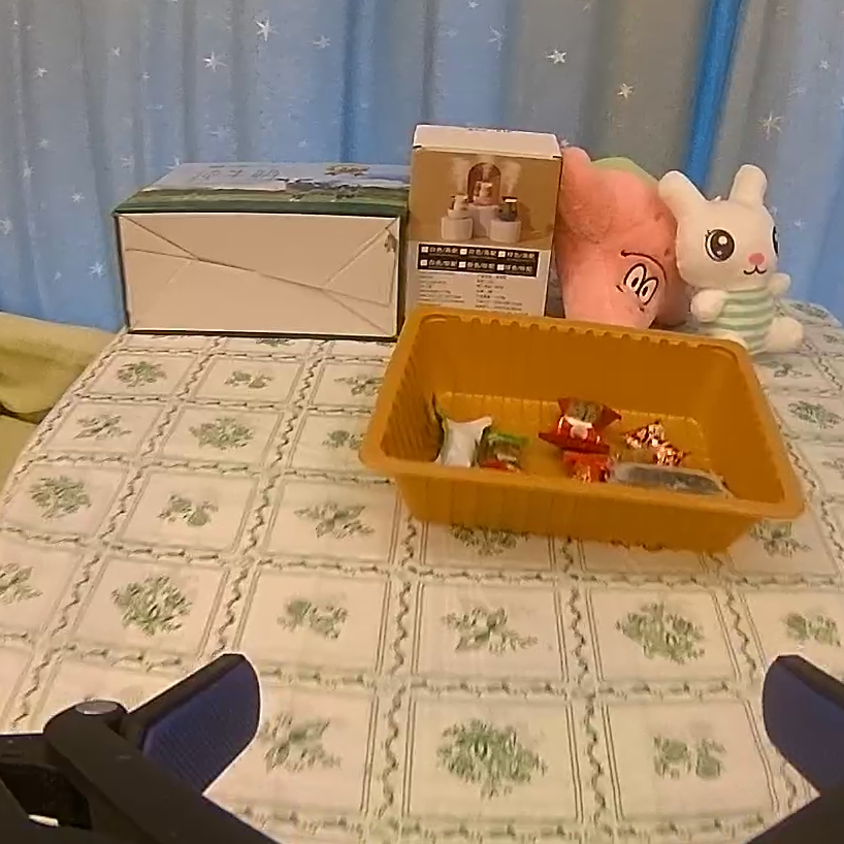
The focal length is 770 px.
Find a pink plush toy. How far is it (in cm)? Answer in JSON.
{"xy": [615, 229], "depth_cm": 70.7}
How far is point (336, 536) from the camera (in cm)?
49.3
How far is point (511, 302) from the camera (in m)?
0.723
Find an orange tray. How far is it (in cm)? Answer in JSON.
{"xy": [472, 364], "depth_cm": 62.4}
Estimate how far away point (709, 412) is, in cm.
61.9
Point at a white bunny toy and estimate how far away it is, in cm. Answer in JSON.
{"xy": [724, 238], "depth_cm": 67.6}
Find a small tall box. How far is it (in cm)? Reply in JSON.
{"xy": [483, 188], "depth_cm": 65.7}
